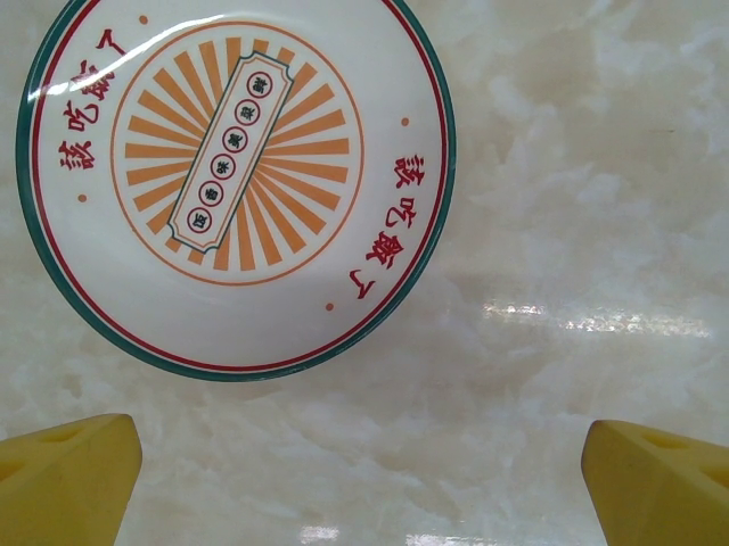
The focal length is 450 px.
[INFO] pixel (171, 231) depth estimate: 0.220 metres
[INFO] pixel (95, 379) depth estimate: 0.239 metres
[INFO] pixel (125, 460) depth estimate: 0.091 metres
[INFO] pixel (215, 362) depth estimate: 0.209 metres
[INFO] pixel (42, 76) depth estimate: 0.202 metres
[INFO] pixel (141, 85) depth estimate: 0.213 metres
